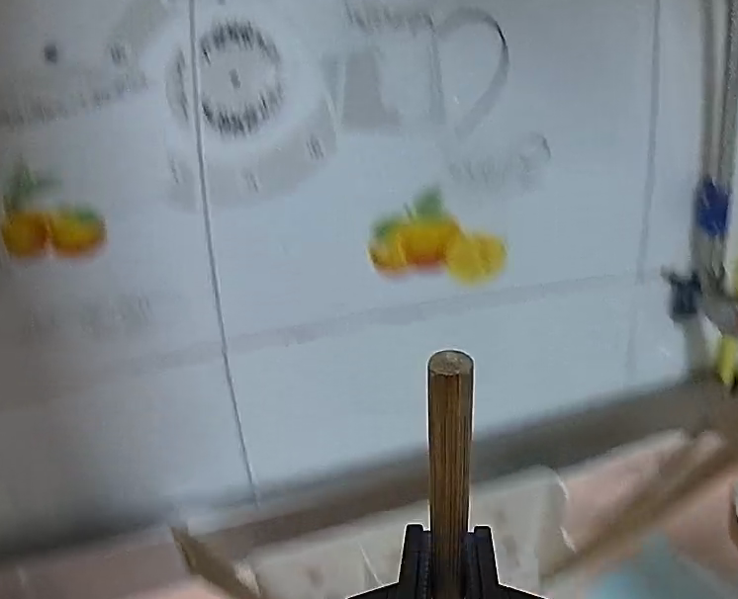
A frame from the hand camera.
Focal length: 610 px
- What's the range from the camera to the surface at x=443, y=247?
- approx. 40.2cm
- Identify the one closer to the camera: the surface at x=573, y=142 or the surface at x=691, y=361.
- the surface at x=573, y=142
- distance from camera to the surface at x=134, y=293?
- approx. 34.7cm
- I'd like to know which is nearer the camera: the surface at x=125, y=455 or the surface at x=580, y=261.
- the surface at x=125, y=455
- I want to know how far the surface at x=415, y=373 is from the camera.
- approx. 42.7cm
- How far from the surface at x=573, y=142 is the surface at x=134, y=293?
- approx. 30.8cm
